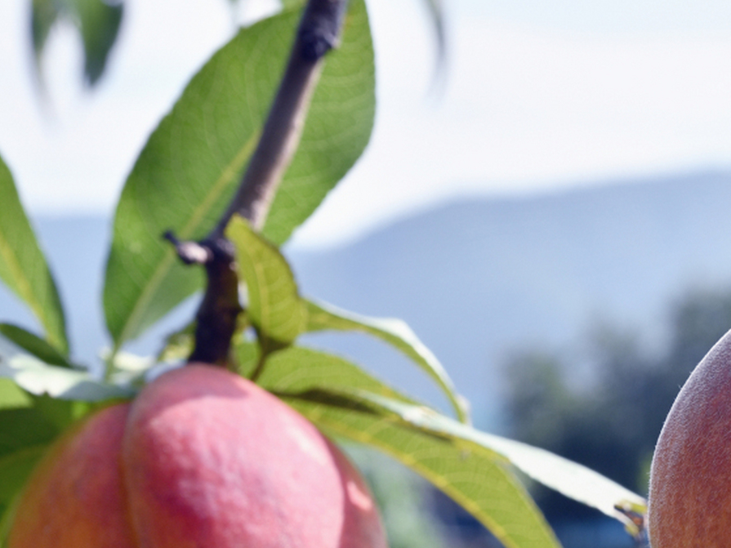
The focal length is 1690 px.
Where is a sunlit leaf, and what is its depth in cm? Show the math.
Location: (426, 420)
Endpoints: (269, 358), (643, 508)
Size in pixels = sqrt((643 - 269)^2 + (508 - 358)^2) = 403 px
True size: about 8.8 cm
Depth = focal length * true size / size in pixels = 1690 * 8.8 / 403 = 36.9 cm
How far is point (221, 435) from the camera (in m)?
0.33
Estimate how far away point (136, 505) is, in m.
0.32
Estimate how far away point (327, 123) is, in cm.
39.3
